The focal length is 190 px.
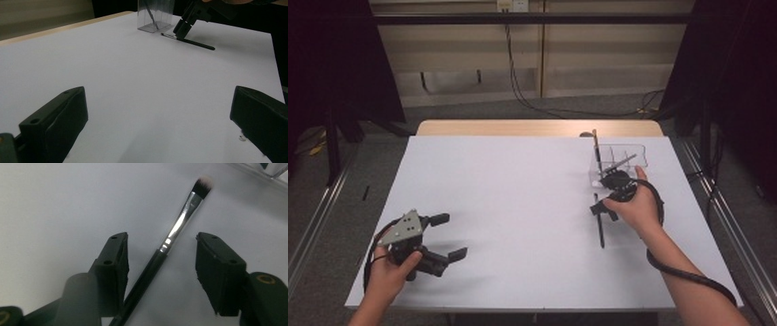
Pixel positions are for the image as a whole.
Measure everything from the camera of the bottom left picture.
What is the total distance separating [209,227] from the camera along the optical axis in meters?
0.11

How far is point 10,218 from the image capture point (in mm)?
130

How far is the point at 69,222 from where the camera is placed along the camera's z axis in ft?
0.41

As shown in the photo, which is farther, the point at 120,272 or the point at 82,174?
the point at 82,174

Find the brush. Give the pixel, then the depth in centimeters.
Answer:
(171, 236), 11.4 centimeters

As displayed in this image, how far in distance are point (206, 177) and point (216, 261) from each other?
0.07 meters

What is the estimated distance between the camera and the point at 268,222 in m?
0.11

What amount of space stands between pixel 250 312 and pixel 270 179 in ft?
0.28

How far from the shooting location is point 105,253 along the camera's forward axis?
0.08 meters

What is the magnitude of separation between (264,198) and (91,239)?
0.353 feet

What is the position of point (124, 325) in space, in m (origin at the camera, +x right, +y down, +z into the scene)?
(-0.012, 0.048, 0.115)

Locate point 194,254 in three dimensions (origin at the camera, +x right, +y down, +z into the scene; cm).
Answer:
(3.0, 0.6, 11.2)

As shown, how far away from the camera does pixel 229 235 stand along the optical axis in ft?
0.36

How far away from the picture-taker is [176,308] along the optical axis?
0.11 meters

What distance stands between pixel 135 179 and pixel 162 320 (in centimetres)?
8.8

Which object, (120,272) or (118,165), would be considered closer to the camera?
(120,272)

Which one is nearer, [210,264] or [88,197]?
[210,264]

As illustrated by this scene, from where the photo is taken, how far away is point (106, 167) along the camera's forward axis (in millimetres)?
124
